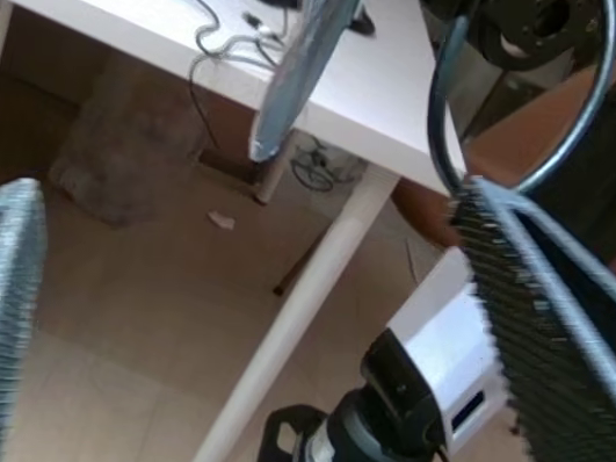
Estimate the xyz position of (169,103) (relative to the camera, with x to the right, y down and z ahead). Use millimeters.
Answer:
(-312, -286, 1677)

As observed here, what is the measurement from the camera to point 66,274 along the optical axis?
1486 millimetres

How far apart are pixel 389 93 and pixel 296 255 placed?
1.11m

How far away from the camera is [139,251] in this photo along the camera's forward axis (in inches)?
65.74

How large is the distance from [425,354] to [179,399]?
3.000ft

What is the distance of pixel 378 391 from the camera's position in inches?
23.43

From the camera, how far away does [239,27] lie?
866mm

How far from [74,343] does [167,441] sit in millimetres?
252

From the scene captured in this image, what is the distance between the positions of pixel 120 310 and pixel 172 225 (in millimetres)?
362

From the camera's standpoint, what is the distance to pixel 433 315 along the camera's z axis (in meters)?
0.58

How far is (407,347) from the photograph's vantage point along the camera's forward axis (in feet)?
1.90

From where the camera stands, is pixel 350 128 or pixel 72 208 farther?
pixel 72 208

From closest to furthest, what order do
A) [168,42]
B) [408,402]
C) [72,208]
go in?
[408,402] → [168,42] → [72,208]

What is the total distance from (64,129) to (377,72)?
4.037 feet

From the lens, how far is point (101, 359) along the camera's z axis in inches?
53.77

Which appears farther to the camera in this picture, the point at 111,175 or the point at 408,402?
the point at 111,175

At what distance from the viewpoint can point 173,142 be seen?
1720 millimetres

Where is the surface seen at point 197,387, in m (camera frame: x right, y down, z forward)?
(-0.214, 0.299, 1.441)

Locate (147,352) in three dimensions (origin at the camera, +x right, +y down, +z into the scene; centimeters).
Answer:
(-31.1, 23.5, 144.0)

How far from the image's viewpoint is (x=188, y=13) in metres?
0.83

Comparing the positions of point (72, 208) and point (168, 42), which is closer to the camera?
point (168, 42)

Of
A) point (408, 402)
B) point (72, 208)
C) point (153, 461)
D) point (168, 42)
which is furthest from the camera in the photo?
point (72, 208)

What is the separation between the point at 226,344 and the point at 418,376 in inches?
41.34
